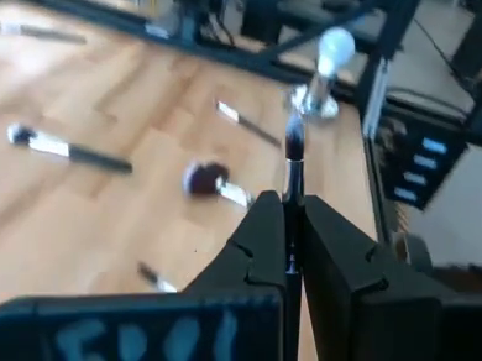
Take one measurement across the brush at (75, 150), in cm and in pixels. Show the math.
Physical size ≈ 14.4 cm
Edge pixels: (8, 131), (131, 166)
Size in the image = √((131 - 8)² + (166 - 131)²) = 128 px
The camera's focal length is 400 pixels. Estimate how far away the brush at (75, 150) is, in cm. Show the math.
Distance from the camera = focal length · physical size / size in the image = 400 · 14.4 / 128 = 45.0 cm
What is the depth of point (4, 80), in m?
0.534
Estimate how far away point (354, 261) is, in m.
0.069
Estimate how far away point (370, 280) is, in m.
0.063
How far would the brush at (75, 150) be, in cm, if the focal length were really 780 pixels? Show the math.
Distance from the camera = focal length · physical size / size in the image = 780 · 14.4 / 128 = 87.8 cm
